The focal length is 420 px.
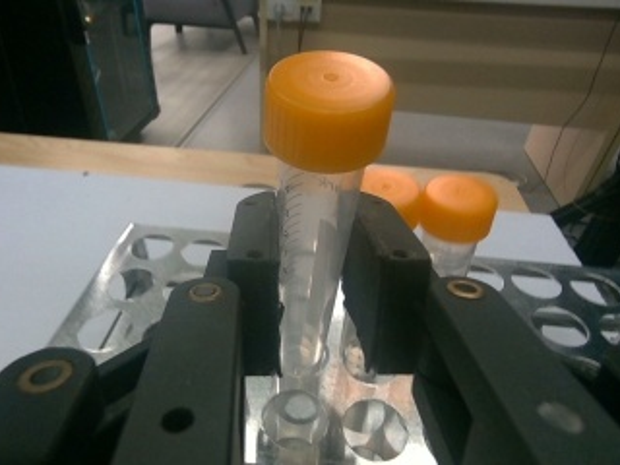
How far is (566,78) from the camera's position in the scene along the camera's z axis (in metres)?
1.31

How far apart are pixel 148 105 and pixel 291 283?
6.650 feet

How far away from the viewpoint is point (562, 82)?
1315 millimetres

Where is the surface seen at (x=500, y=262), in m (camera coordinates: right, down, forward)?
(0.083, 0.013, 0.190)

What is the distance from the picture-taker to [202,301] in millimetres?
69

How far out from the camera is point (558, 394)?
5.2 centimetres

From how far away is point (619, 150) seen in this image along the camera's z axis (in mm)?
1421

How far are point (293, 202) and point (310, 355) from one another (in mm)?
43

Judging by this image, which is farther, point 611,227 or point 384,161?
point 384,161

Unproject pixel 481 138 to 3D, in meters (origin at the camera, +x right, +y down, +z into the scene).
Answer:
(0.841, -0.464, 2.137)

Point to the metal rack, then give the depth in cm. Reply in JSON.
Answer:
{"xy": [111, 291], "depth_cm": 16.0}

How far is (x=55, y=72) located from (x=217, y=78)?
1529 millimetres

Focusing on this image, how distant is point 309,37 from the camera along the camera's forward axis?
134.3 cm

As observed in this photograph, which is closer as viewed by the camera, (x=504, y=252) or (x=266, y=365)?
(x=266, y=365)

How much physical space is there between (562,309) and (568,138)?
70.07 inches

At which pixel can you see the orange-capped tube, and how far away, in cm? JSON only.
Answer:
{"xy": [316, 183], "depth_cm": 6.4}

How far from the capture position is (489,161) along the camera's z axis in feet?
6.39

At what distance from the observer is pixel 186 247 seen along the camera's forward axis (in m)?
0.19

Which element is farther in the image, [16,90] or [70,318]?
[16,90]
